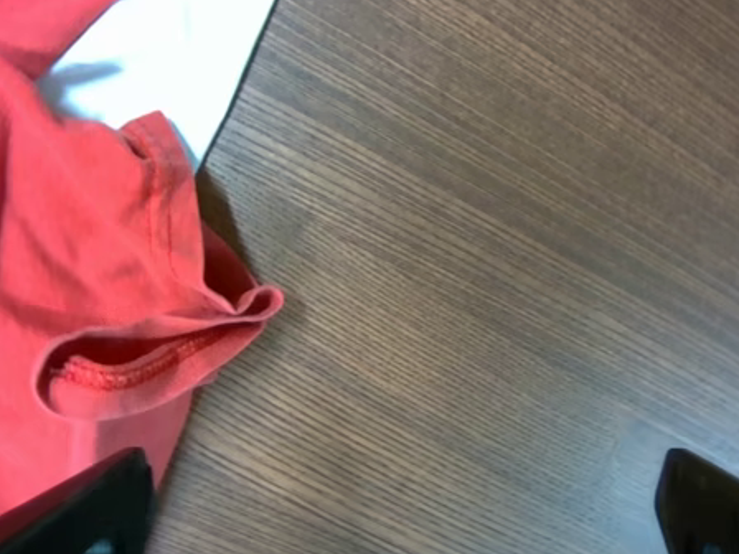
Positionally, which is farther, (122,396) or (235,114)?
(235,114)

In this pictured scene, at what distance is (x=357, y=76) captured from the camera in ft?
0.677

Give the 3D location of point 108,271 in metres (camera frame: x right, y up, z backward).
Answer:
(-0.088, 0.002, -0.188)

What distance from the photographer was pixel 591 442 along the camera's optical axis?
0.727 feet

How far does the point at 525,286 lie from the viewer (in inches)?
8.51

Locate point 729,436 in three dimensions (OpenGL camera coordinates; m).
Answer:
(0.164, -0.072, -0.229)

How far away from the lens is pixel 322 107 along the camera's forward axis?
20.6cm

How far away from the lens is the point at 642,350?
223 mm

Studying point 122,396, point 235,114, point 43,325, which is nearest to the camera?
point 122,396

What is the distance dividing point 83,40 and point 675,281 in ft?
0.801

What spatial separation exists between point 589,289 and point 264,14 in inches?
6.56

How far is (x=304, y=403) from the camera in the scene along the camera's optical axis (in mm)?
209

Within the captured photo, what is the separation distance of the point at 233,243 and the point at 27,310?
0.225 feet

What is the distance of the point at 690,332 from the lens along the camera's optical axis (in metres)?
0.225

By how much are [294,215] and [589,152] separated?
0.123 m

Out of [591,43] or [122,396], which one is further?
[591,43]

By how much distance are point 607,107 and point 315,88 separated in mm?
120

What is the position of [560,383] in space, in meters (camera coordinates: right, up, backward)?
(0.080, -0.045, -0.219)

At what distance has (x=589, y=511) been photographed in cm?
22.3

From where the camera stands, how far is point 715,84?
8.71 inches

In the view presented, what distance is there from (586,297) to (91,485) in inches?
7.58

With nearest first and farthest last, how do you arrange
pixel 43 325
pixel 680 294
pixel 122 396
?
1. pixel 122 396
2. pixel 43 325
3. pixel 680 294
